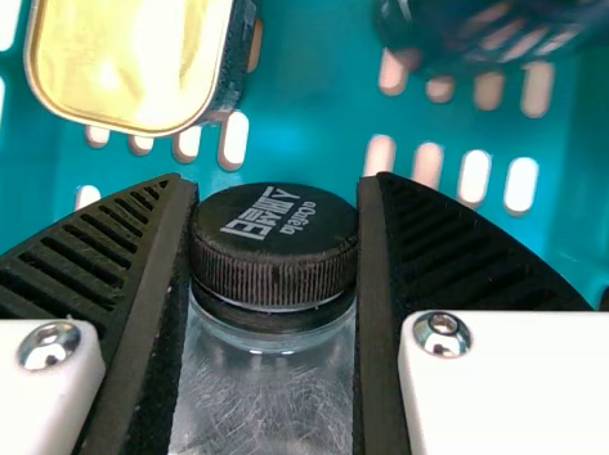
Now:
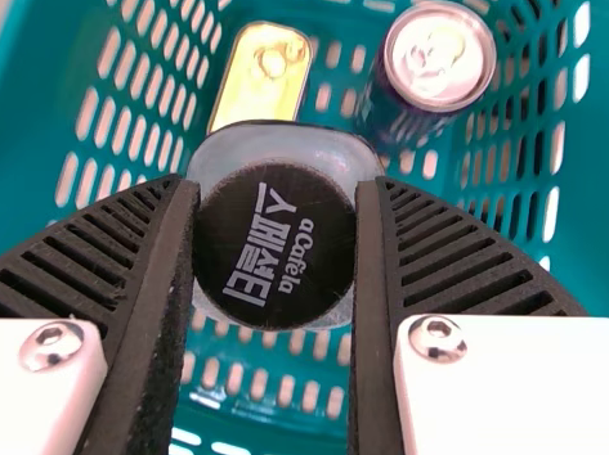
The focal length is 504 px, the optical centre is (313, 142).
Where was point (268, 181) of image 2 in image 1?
moved
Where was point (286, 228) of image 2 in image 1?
moved
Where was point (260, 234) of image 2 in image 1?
moved
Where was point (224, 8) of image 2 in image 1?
out of view
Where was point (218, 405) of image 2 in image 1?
out of view
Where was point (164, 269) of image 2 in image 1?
on the gripper
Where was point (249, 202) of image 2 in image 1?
moved
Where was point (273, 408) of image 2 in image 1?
out of view
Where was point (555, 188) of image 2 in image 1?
out of view
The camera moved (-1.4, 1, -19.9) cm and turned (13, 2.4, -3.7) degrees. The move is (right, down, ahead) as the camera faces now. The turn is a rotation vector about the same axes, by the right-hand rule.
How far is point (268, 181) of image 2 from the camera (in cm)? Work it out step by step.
Match in image 1: it moved, so can't triangulate
Depth by eye ≈ 11.4 cm
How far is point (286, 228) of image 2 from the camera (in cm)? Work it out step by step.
Match in image 1: it moved, so can't triangulate
Depth by eye ≈ 11.4 cm
